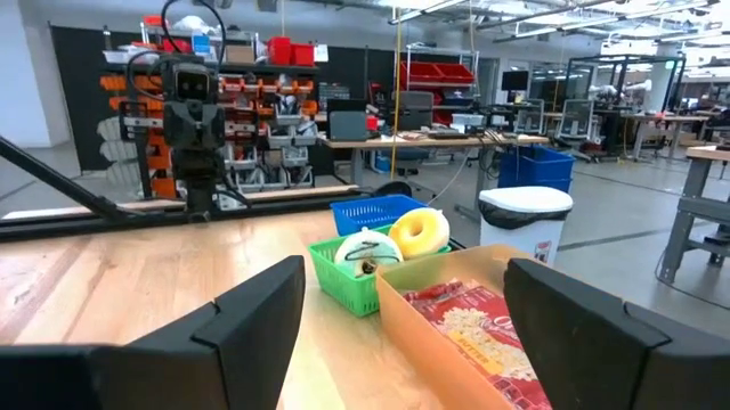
Seen from the camera, the spot at pixel (594, 349) lies at a depth of 7 cm.
Looking through the camera, the spot at pixel (577, 87) is about 553 cm away.
From the viewpoint of this photo, the spot at pixel (323, 263) is 43 cm away.
Looking at the spot at pixel (6, 72) and the spot at pixel (710, 166), the camera sits closer to the spot at pixel (710, 166).
